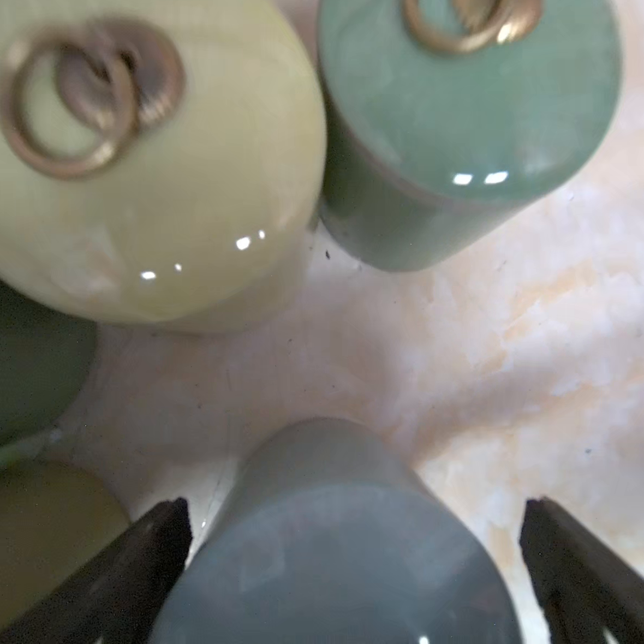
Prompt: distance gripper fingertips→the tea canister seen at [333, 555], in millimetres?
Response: roughly 25mm

